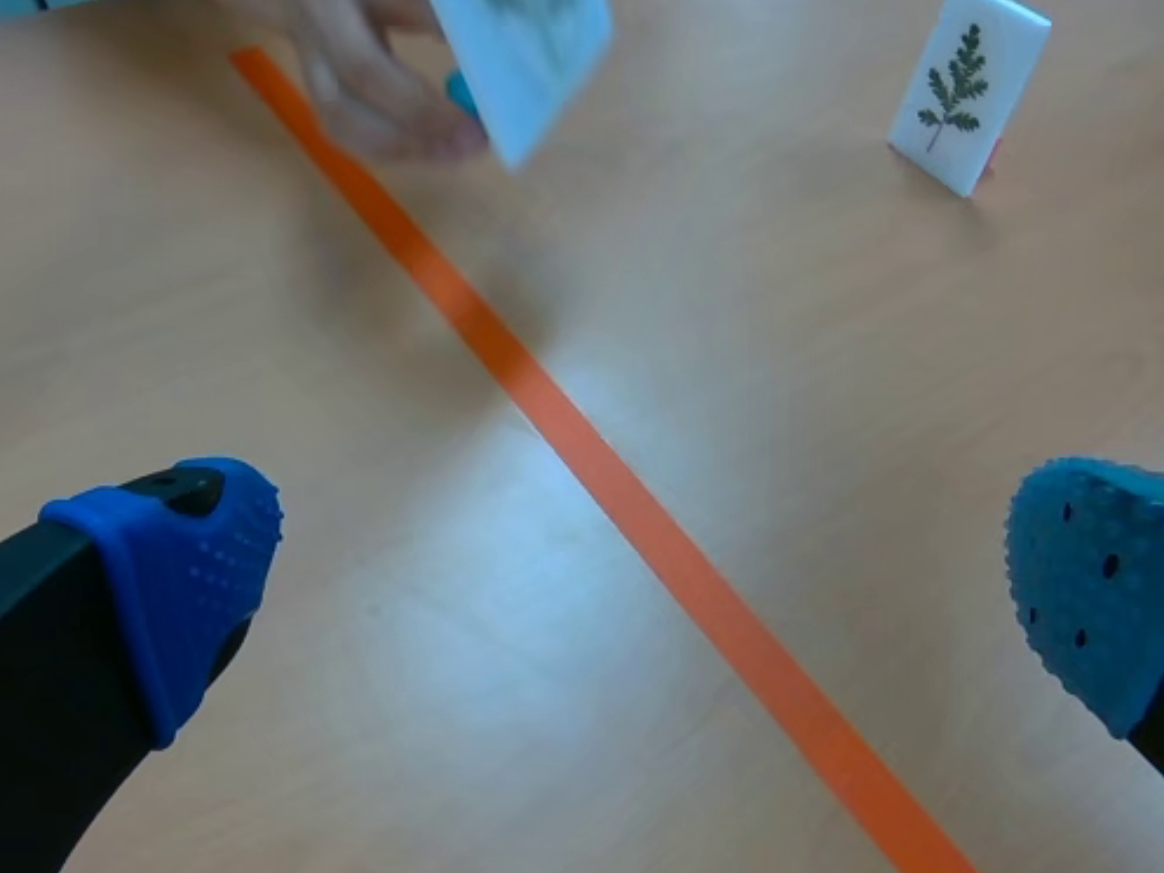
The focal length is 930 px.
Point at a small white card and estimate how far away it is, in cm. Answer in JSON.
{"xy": [989, 41], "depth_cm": 43.4}
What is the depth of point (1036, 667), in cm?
31.4
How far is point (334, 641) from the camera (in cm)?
30.5
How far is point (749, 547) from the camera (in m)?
0.34
